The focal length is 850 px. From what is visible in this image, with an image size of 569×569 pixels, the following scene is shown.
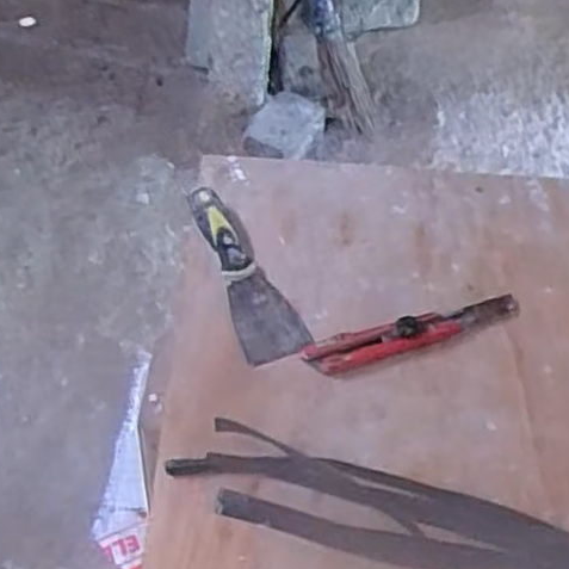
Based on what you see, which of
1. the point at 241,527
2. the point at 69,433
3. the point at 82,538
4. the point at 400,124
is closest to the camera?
the point at 241,527

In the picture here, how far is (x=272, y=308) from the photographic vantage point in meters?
0.72

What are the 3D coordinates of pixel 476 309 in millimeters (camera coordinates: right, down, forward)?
(164, 21, 735)

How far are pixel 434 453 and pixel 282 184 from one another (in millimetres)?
301

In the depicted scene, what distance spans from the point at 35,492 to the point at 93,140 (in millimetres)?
906

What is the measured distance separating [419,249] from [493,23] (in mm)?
1883

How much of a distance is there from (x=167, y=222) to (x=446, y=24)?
1103 millimetres

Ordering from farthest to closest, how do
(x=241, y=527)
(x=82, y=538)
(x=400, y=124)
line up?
1. (x=400, y=124)
2. (x=82, y=538)
3. (x=241, y=527)

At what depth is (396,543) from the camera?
606mm

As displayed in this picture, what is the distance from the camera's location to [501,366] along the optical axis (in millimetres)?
704

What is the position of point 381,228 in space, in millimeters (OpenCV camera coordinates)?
(90, -52, 794)

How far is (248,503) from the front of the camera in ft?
2.02

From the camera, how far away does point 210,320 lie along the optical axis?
2.363 ft

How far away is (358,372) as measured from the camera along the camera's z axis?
2.259ft

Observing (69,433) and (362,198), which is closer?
(362,198)

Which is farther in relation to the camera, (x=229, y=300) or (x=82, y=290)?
(x=82, y=290)

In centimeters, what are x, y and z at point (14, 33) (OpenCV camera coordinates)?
(-75.4, -70.1, 234.5)

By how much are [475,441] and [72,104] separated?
171.4 centimetres

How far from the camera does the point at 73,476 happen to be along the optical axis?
4.893 feet

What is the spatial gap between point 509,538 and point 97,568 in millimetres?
930

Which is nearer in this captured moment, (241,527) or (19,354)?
(241,527)

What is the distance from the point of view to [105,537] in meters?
1.40

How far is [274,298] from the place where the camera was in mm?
732
